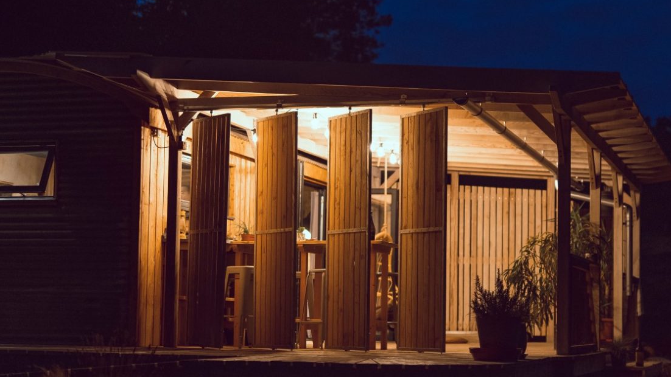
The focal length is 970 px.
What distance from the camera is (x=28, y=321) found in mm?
9527

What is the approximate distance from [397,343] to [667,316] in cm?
1371

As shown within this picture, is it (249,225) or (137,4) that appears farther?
(137,4)

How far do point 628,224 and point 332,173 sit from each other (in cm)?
568

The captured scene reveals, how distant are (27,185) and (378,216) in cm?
525

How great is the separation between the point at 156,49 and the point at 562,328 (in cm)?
1516

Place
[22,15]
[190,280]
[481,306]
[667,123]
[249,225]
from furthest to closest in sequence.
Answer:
[667,123] > [22,15] > [249,225] > [190,280] > [481,306]

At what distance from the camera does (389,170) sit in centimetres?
1348

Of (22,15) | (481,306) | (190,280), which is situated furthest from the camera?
(22,15)

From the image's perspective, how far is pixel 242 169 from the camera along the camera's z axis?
37.8ft

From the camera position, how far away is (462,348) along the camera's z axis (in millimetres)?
10143

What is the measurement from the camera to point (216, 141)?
30.2 ft

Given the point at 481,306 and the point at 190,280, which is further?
the point at 190,280

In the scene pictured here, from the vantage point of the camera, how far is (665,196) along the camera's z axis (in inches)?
1329

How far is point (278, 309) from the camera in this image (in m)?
8.77

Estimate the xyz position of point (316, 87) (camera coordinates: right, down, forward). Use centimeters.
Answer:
(-17, -90, 877)

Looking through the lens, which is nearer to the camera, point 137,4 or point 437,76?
point 437,76

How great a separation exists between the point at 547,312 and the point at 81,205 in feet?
17.7

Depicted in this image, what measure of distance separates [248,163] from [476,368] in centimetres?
529

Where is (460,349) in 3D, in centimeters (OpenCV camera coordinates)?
(128, 165, 990)

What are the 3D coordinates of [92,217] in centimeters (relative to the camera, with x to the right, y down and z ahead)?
(-234, 29, 945)

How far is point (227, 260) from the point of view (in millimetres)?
9927

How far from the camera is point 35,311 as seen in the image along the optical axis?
9513 mm
